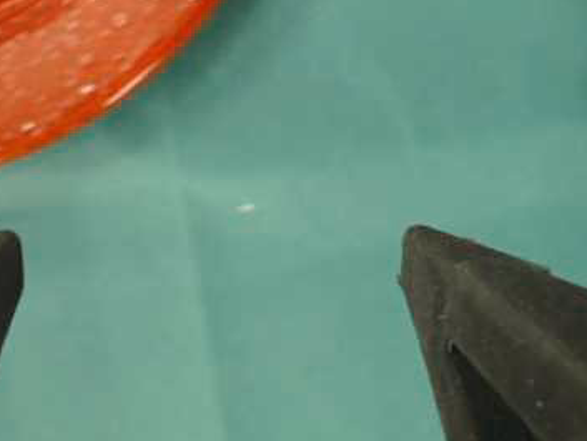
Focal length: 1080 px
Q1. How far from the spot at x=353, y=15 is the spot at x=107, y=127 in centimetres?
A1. 7.7

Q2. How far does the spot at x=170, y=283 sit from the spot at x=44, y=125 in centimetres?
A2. 5.7

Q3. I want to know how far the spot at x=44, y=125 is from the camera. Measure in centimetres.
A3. 29.5

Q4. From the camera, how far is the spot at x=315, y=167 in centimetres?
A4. 30.5

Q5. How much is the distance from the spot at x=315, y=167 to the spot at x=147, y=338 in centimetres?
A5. 6.9

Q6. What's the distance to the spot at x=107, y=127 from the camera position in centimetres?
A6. 31.0

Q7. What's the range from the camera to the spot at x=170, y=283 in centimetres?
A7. 30.9

